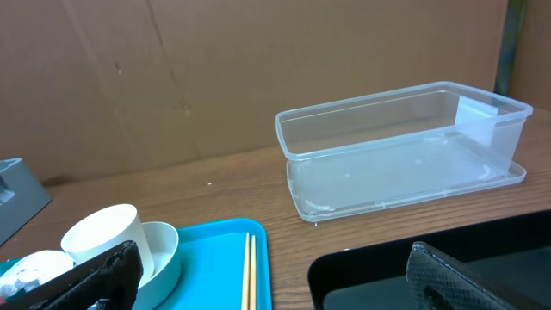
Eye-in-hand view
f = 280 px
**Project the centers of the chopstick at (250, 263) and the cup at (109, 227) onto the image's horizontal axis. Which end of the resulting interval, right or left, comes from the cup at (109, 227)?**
left

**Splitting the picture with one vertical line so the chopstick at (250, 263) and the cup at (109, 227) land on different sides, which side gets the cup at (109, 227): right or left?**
left

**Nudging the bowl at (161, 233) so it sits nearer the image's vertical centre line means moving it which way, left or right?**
right

